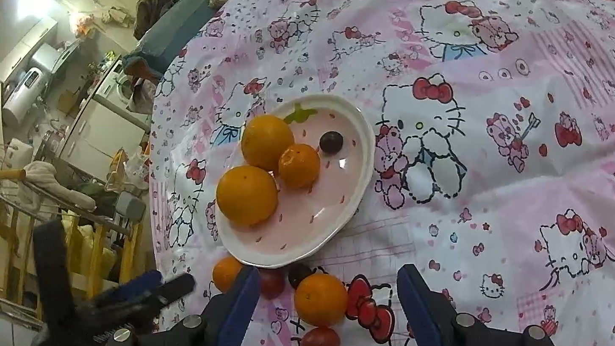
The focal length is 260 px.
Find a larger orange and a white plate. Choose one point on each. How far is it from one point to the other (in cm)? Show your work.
Larger orange: at (245, 191), depth ≈ 24.3 cm
White plate: at (304, 220), depth ≈ 25.4 cm
Difference in the image plane ≈ 6.3 cm
Depth difference = 25.4 − 24.3 = 1.1 cm
Straight-line distance = √(difference in the image plane² + depth difference²) = √(6.3² + 1.1²) = 6.4 cm
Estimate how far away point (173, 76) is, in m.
0.429
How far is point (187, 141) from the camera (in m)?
0.395
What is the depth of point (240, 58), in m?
0.400
